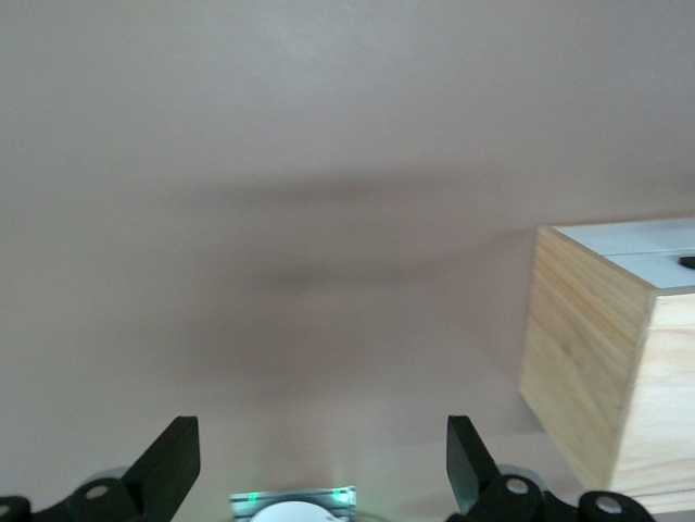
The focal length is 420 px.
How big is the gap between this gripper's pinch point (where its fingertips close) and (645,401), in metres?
0.36

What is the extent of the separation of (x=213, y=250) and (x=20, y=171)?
0.730ft

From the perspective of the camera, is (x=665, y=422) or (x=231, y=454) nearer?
(x=665, y=422)

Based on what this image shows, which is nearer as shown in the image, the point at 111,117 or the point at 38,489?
the point at 111,117

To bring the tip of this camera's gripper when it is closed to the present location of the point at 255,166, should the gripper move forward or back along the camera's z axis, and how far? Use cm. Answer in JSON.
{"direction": "forward", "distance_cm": 31.4}

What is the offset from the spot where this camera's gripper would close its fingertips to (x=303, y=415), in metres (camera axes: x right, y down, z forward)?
(-0.059, 0.158, 0.453)

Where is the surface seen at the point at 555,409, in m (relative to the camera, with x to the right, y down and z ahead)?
(0.254, 0.178, 0.520)

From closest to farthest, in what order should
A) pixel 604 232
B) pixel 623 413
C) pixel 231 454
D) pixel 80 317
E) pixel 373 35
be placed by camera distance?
pixel 623 413 → pixel 373 35 → pixel 604 232 → pixel 80 317 → pixel 231 454

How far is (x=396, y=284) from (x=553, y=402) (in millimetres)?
245

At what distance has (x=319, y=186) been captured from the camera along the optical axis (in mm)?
492

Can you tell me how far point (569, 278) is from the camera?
0.47 meters

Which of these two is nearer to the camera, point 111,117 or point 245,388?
point 111,117

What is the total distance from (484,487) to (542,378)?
49.7 centimetres

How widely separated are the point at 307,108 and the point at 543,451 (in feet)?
2.08

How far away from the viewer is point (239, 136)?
1.524 feet

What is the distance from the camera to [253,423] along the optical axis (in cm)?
61.6

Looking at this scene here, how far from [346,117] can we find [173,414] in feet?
1.55

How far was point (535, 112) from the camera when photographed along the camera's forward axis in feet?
1.56

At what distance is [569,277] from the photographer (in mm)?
470

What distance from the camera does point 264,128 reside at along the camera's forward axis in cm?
46.3

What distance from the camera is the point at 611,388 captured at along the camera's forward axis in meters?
0.41

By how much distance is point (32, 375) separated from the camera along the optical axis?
1.841 ft

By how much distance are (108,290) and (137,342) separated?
78 mm

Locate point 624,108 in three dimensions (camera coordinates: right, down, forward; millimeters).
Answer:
(315, -181, 480)

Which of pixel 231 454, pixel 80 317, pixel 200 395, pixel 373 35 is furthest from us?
pixel 231 454

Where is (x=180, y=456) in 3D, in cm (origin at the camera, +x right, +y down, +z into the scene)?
(-5.5, 6.2, 13.5)

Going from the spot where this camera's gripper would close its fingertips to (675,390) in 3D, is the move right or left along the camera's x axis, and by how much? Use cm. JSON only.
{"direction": "right", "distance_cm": 30.7}
